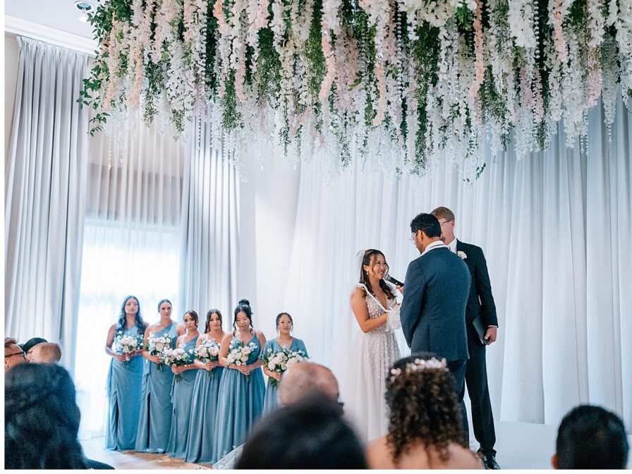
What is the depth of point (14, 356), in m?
3.535
